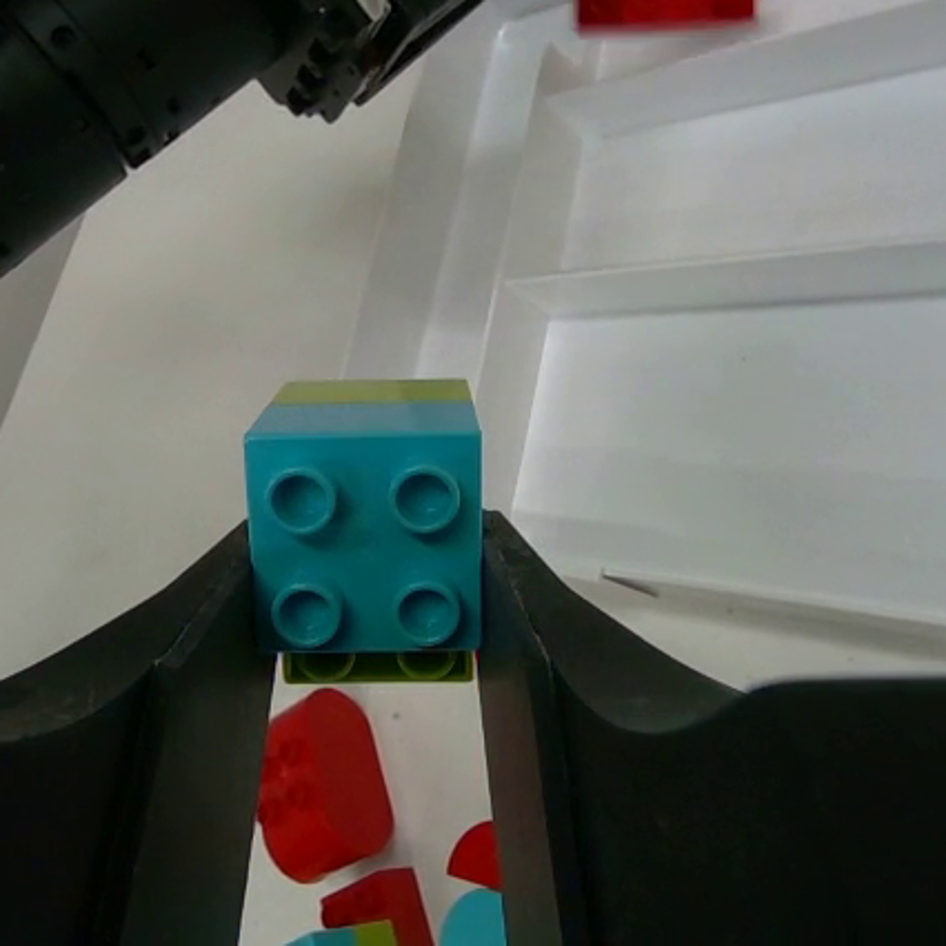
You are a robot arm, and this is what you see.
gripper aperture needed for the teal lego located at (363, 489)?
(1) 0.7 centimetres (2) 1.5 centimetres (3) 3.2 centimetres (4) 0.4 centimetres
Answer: 3
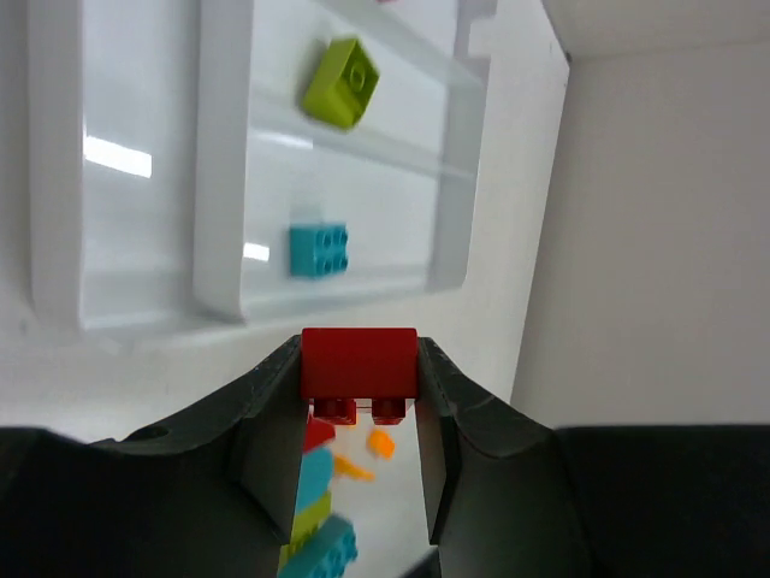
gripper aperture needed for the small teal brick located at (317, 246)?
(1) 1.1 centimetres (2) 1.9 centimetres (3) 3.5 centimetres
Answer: 3
